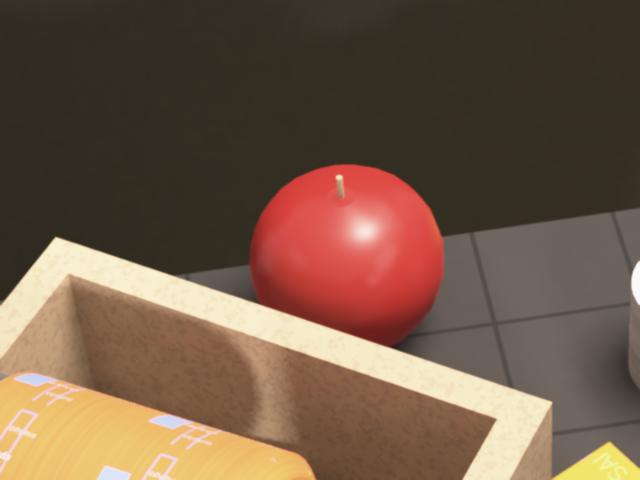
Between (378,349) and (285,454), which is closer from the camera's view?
(285,454)

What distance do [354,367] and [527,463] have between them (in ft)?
0.229

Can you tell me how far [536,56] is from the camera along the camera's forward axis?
123.2 cm

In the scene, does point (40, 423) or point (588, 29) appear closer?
point (40, 423)

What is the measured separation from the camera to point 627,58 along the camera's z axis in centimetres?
124.2

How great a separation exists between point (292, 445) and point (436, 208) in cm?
53.0

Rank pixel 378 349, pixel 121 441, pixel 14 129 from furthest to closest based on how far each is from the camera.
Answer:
pixel 14 129
pixel 378 349
pixel 121 441

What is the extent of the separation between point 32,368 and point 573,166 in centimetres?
58.5

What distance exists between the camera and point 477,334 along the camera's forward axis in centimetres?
85.0

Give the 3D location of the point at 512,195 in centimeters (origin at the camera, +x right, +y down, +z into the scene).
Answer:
(11.8, -2.7, 130.9)

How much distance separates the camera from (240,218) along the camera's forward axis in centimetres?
129.3

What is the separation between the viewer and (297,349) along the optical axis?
29.57 inches

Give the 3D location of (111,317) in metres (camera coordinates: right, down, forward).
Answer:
(-0.077, 0.029, 0.792)

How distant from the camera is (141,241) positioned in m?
1.296

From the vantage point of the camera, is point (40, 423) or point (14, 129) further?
point (14, 129)

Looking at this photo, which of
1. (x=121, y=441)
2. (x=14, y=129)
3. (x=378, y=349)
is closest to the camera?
(x=121, y=441)

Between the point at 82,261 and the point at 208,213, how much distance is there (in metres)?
0.498

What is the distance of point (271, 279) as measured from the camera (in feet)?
2.662

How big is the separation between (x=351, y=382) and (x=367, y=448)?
35 mm

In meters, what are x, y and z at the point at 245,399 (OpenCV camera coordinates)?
(-0.027, 0.059, 0.787)

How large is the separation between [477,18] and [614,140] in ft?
0.449

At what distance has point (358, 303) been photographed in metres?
0.801

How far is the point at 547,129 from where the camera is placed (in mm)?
1274
